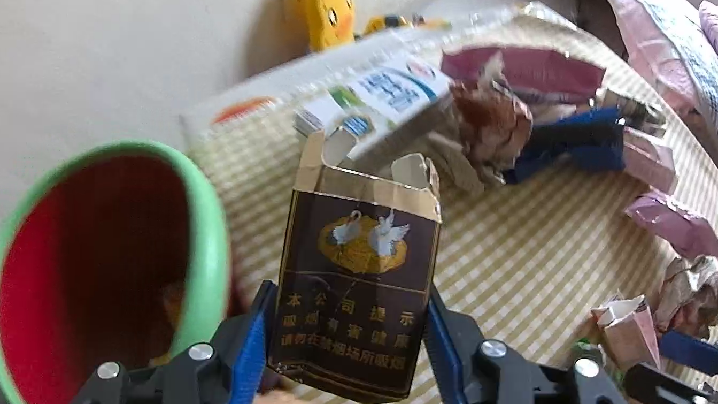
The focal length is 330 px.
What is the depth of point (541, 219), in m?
0.201
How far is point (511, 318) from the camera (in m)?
0.170
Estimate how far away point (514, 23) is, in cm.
32.9
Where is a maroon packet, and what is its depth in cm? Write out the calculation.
Position in the image: (361, 236)
Endpoints: (282, 255), (431, 279)
Size in pixels = √((431 - 282)² + (279 - 255)²) = 151 px
True size ≈ 4.8 cm
Distance = focal length · true size / size in pixels = 330 · 4.8 / 151 = 10.5 cm
